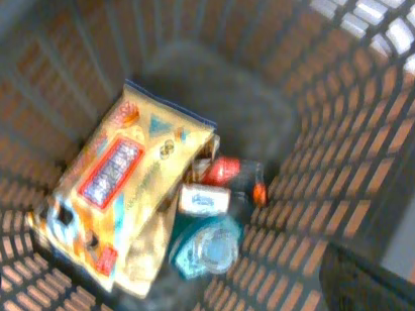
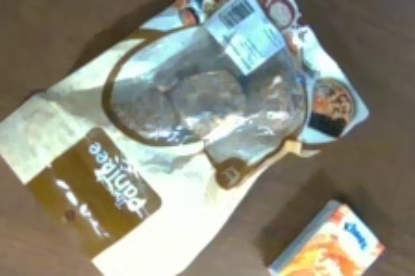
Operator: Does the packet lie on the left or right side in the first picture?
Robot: left
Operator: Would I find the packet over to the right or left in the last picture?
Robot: left
